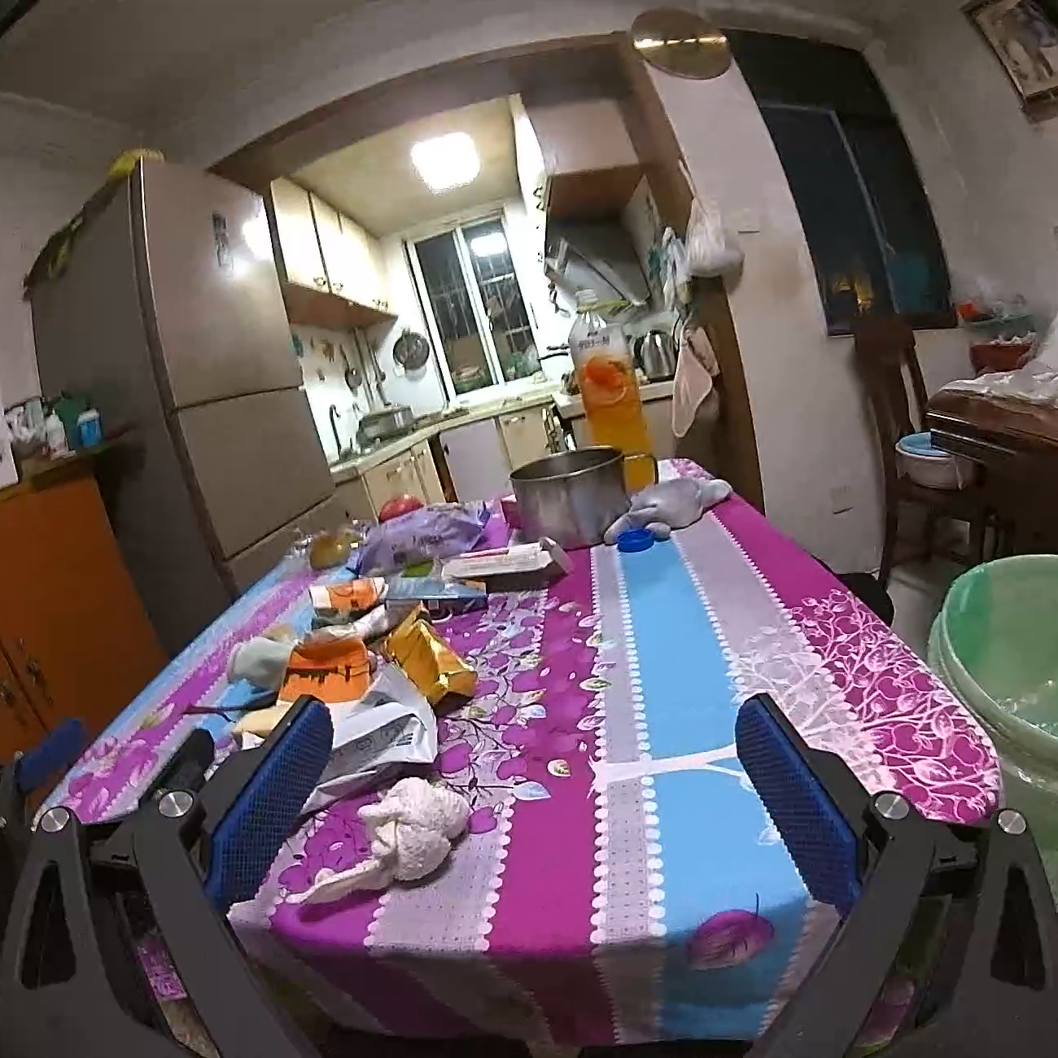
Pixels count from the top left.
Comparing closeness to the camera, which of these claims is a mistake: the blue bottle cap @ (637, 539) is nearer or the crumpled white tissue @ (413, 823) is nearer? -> The blue bottle cap is nearer
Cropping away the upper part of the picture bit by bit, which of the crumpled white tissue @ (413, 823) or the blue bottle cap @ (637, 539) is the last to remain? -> The crumpled white tissue
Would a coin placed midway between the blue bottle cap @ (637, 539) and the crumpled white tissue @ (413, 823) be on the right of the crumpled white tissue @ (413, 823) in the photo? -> Yes
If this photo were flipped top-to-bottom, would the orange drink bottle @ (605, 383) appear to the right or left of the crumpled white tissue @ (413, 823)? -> Right
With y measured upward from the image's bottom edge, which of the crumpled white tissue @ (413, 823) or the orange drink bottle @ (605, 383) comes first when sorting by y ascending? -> The crumpled white tissue
